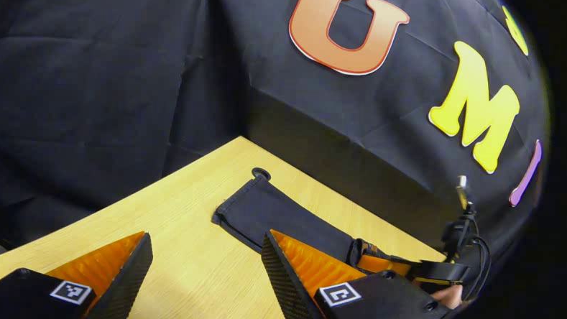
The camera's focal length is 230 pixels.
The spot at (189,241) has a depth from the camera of 316 mm.
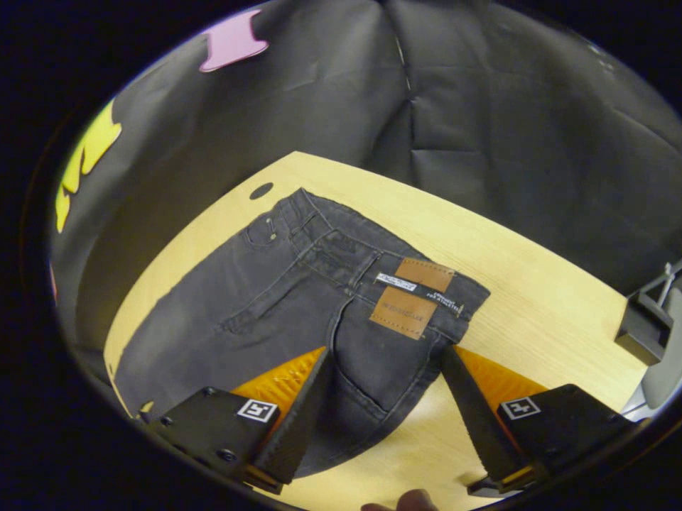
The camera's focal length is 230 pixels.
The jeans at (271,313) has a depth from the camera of 195 mm.
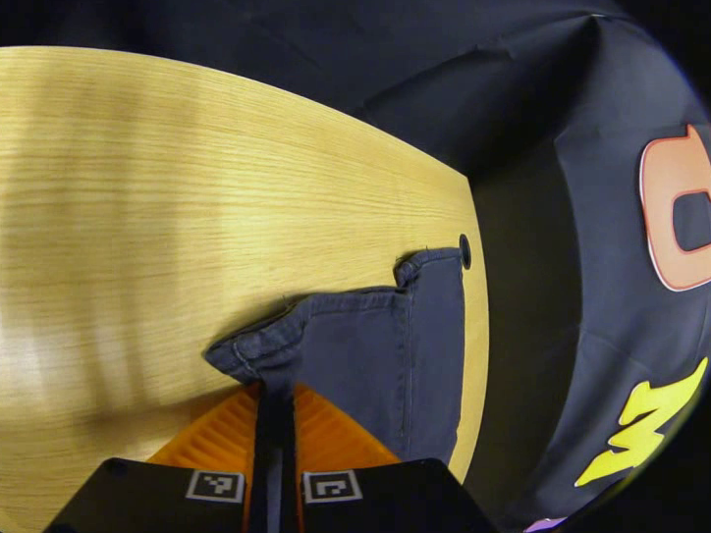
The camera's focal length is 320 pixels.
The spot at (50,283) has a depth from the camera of 67 mm.
